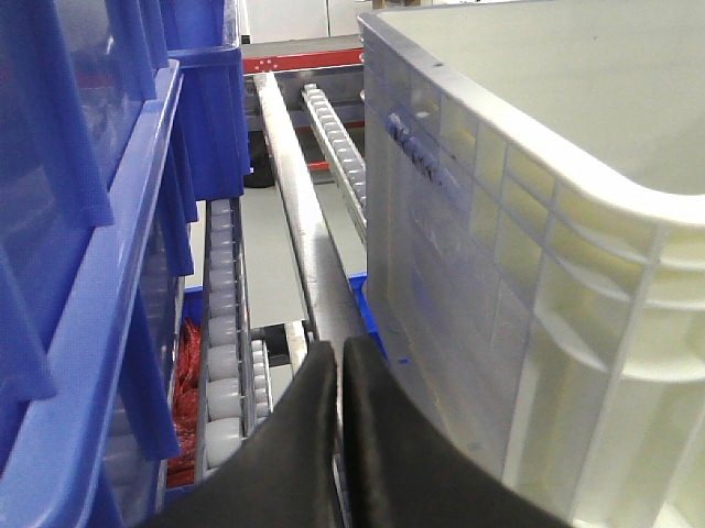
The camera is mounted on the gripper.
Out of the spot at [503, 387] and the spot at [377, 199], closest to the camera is the spot at [503, 387].
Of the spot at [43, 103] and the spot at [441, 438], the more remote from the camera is the spot at [43, 103].
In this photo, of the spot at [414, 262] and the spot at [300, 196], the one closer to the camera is the spot at [414, 262].
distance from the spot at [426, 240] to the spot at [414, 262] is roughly 0.038 m
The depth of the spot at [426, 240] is 0.302 m.
